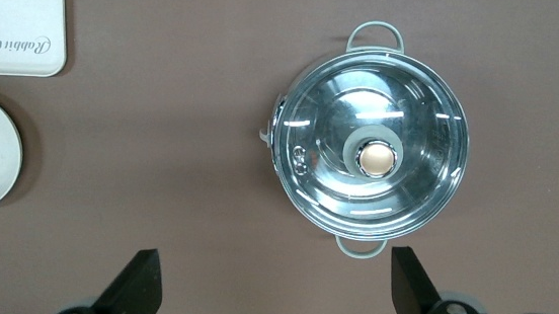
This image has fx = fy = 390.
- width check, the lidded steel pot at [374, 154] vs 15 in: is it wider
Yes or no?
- No.
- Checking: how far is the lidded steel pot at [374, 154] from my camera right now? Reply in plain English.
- From the lens, the lidded steel pot at [374, 154] is about 435 mm away.
